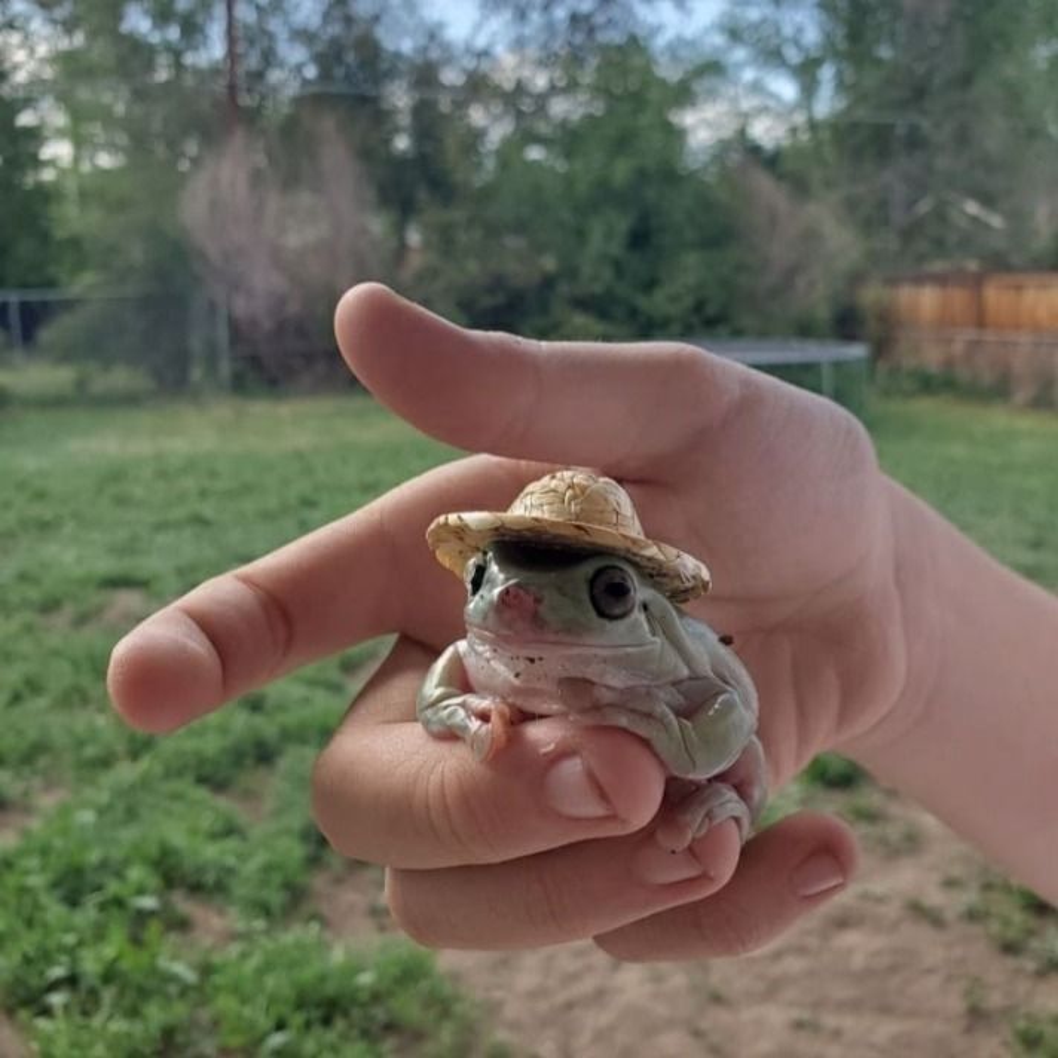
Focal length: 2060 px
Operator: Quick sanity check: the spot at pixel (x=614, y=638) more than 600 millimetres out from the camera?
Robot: No
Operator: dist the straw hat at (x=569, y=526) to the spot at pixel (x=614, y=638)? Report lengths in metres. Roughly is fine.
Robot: About 0.02 metres
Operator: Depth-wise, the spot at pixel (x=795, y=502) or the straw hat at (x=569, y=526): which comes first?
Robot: The straw hat at (x=569, y=526)
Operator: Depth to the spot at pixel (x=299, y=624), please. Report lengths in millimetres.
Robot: About 456 millimetres
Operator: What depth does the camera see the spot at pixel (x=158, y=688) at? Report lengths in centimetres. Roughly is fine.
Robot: About 40 centimetres
